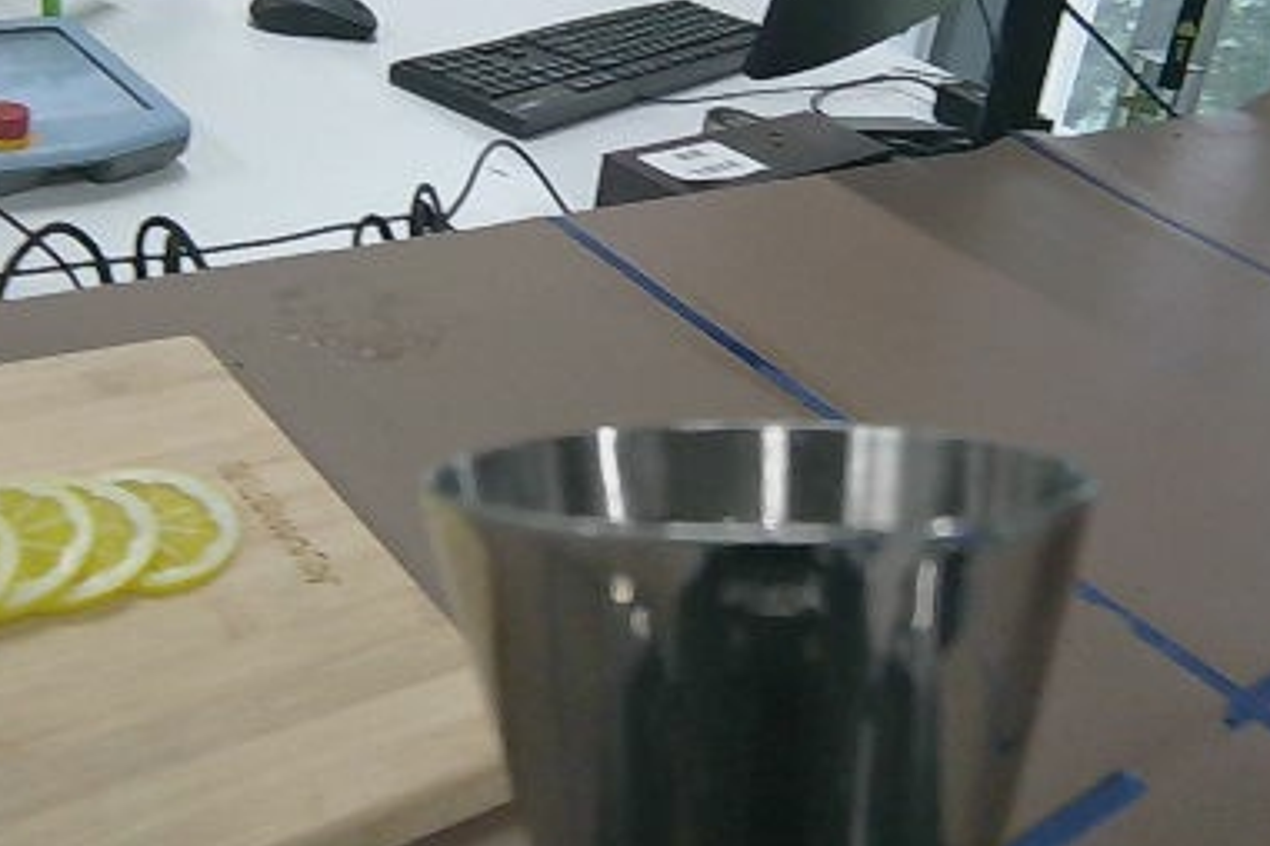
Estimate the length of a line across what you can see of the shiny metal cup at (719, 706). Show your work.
Real span: about 3.7 cm
Opposite edges: (495, 706), (1035, 706)
Span in pixels = 1035 - 495 = 540 px
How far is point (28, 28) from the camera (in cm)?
110.9
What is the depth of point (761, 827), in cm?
9.9
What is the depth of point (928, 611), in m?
0.097
